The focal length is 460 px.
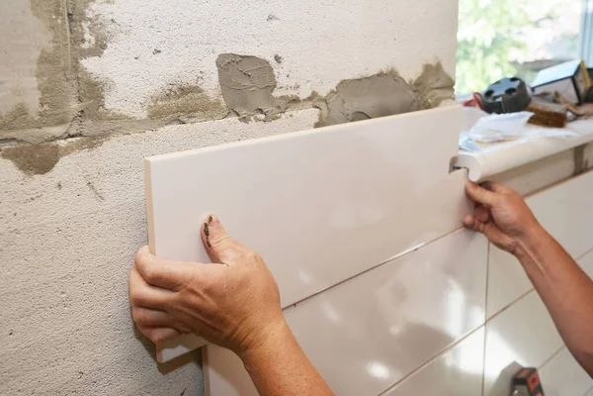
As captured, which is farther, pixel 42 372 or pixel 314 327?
pixel 314 327

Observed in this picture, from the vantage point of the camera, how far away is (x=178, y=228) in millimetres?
551

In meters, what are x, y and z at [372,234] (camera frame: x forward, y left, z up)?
(0.78, -0.13, -0.06)

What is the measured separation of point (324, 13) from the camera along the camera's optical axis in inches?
27.8

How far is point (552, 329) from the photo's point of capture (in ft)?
4.33

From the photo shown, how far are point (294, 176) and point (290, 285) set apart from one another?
0.16 metres

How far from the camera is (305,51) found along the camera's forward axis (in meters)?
0.70

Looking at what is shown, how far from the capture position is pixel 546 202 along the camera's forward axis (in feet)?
3.84

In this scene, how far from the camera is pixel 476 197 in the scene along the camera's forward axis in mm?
939

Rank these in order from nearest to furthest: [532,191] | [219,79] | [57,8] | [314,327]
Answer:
[57,8], [219,79], [314,327], [532,191]

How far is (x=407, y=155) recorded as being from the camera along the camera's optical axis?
81 cm

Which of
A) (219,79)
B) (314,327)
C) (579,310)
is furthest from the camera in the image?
(579,310)

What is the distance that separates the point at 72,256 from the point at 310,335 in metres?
0.38

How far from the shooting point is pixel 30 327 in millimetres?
500

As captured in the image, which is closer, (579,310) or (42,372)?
(42,372)

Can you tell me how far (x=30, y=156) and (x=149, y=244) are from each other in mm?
159

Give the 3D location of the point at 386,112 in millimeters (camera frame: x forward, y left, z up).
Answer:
(840, -166, 157)

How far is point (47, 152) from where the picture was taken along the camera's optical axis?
490 mm

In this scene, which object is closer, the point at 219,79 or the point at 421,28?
the point at 219,79

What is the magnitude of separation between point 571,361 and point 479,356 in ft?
1.80

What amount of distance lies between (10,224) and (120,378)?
0.79ft

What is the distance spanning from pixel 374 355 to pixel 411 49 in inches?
22.4

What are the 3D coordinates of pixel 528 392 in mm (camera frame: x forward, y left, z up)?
(1159, -586, -491)
